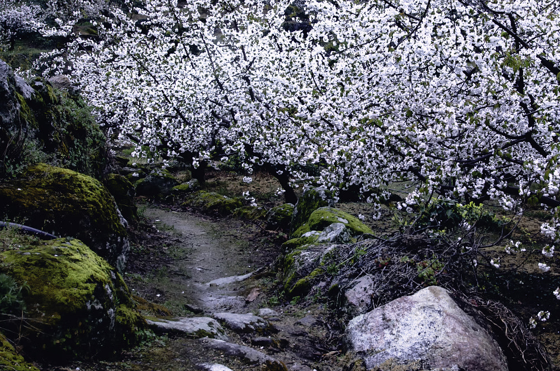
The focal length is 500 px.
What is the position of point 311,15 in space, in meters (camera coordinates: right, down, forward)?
(0.87, -4.51, 12.83)

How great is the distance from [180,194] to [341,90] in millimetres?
9190

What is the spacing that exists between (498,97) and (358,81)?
322 cm

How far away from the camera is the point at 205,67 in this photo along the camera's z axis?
50.1 ft

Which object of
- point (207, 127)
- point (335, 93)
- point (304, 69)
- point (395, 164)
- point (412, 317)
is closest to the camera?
point (412, 317)

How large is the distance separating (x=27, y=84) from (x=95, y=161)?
2275mm

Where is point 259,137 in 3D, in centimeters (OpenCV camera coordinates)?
(-44, -128, 1297)

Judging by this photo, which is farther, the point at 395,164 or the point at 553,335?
the point at 395,164

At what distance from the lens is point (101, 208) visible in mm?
7756

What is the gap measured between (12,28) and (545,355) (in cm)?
3467

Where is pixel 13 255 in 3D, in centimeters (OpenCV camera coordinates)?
(-223, 57, 489)

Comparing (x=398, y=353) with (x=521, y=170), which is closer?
(x=398, y=353)

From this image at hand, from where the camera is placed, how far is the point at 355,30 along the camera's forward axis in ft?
29.9

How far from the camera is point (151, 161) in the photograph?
16.6m

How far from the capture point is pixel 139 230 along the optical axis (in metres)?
11.1

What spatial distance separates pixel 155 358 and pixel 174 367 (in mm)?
232

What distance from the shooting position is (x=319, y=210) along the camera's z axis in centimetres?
984

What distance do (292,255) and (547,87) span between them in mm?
4909

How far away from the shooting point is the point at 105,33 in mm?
21776

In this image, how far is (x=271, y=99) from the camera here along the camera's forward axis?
12513 mm

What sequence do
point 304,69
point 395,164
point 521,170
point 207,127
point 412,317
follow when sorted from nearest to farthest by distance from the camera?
point 412,317
point 521,170
point 395,164
point 304,69
point 207,127

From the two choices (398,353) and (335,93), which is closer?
(398,353)

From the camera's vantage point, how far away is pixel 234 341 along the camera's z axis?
19.5 feet
